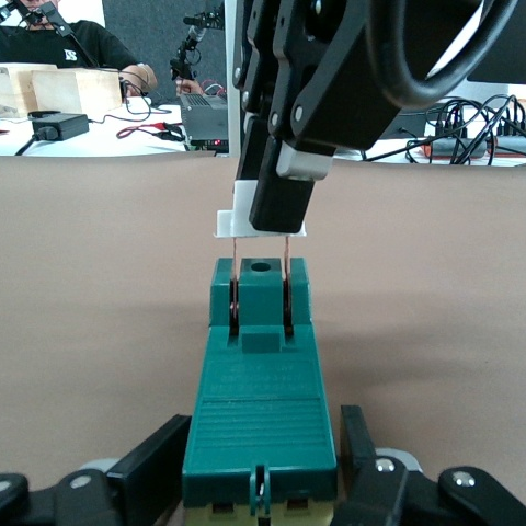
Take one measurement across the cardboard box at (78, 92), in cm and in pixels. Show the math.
True size ≈ 20.0 cm
Edges: (35, 92), (119, 92)
Size in the image = 119 - 35 = 84 px
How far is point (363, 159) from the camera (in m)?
0.606
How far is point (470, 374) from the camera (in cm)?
19.4
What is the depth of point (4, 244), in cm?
30.5
